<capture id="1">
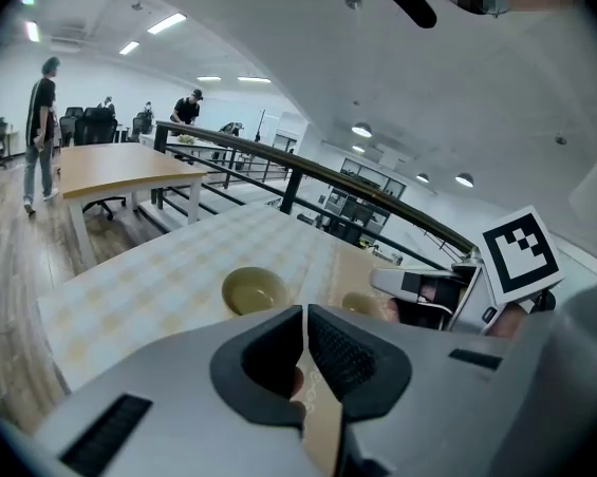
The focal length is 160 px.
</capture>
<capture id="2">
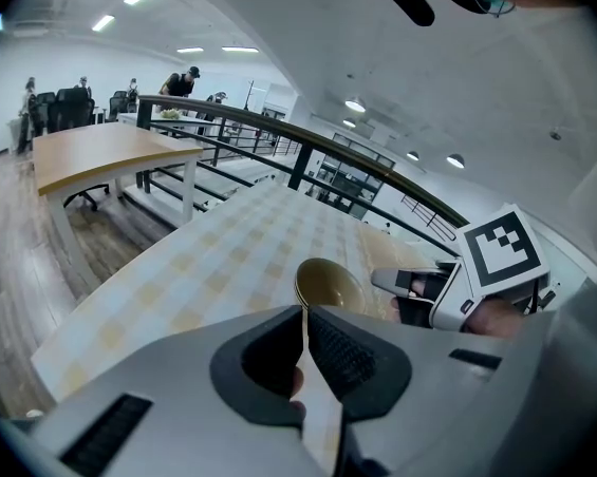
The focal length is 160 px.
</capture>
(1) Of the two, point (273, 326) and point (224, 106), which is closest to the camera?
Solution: Point (273, 326).
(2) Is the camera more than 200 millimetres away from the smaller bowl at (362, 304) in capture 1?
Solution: Yes.
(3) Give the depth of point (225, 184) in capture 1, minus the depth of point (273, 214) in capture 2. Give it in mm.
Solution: 1939 millimetres.
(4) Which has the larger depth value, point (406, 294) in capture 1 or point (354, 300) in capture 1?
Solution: Point (354, 300) in capture 1.
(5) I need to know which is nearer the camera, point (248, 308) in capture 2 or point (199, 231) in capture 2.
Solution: Point (248, 308) in capture 2.
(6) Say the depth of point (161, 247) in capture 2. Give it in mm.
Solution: 242 millimetres.
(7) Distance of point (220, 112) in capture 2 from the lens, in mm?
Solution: 711 millimetres.
